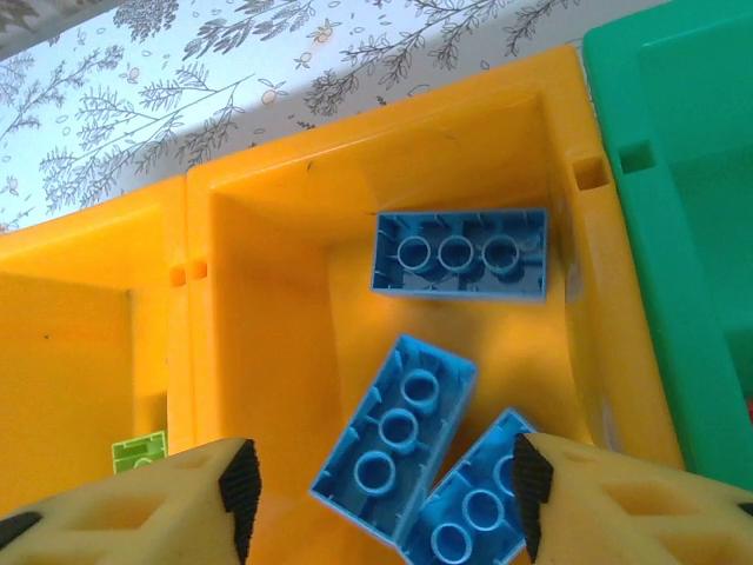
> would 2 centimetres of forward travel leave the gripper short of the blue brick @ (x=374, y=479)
Yes.
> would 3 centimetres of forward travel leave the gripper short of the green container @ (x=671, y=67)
Yes.
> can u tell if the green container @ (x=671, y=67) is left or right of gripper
Right.
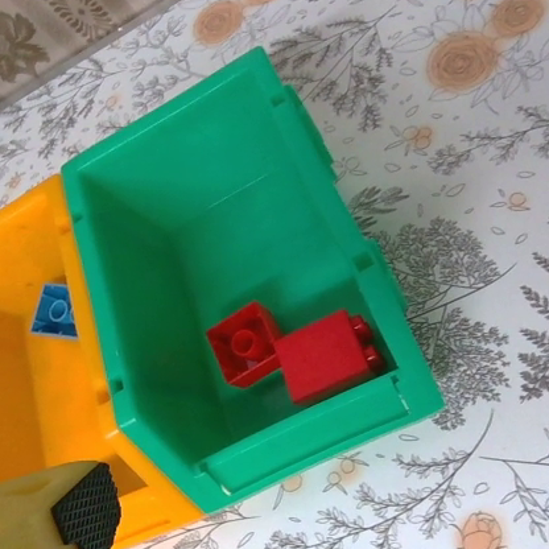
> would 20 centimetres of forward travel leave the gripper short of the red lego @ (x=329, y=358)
No.
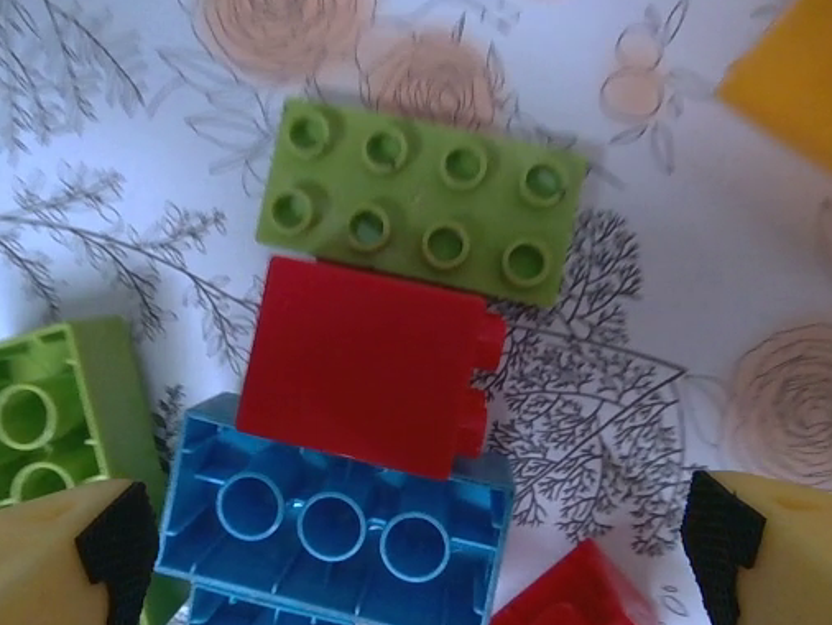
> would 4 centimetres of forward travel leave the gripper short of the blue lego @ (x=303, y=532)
No.
